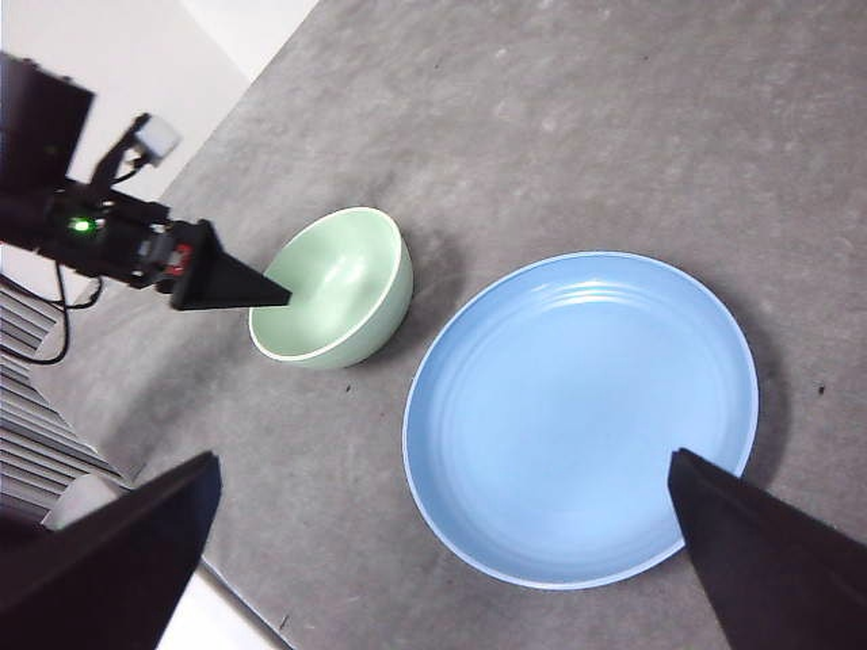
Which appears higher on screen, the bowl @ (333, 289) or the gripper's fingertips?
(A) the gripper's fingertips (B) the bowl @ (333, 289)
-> (B)
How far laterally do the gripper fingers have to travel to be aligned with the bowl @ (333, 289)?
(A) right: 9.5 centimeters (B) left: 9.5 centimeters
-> (B)
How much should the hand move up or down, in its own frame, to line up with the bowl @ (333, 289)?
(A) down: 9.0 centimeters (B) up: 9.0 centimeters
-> (A)
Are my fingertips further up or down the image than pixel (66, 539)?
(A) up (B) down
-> (A)
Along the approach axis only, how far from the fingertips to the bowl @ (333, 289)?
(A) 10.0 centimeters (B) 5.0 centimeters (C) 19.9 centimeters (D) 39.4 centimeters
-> (D)
